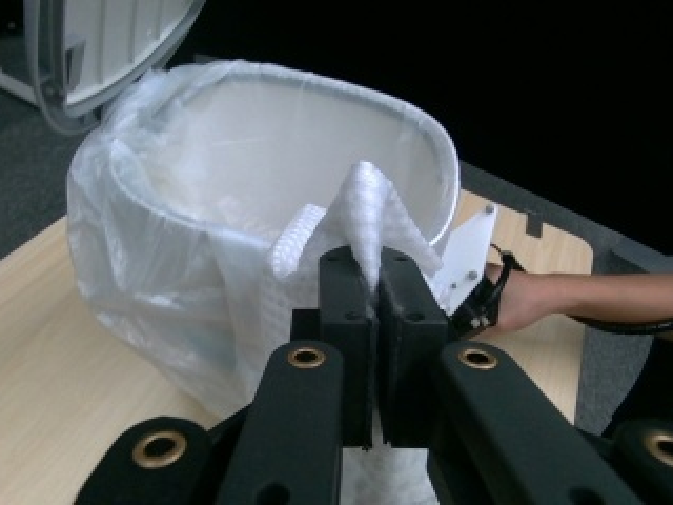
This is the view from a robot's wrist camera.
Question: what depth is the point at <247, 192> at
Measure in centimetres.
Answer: about 38.9 cm

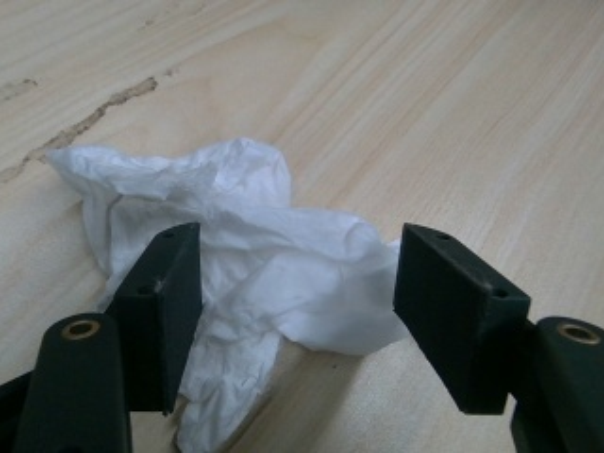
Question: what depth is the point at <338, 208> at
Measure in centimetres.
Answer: about 13.4 cm

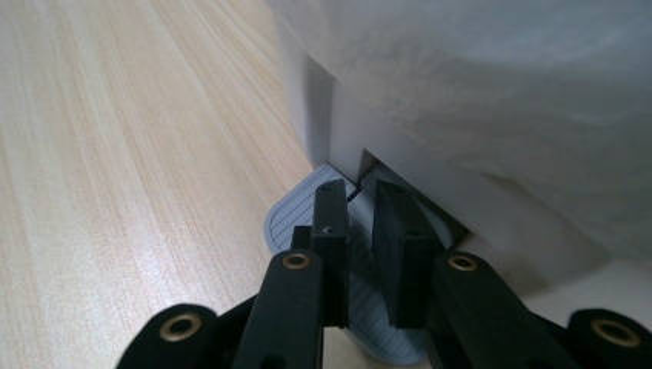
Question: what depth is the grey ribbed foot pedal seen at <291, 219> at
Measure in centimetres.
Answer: about 9.6 cm

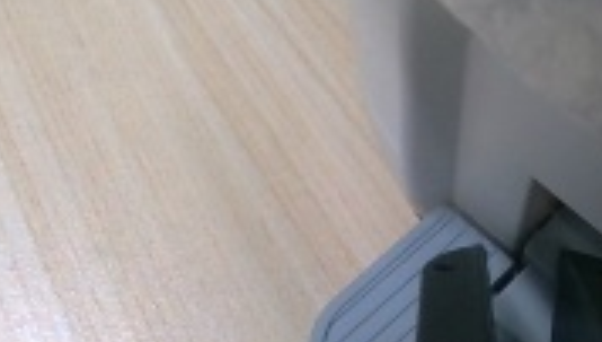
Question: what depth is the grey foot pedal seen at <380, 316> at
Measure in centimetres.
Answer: about 10.1 cm

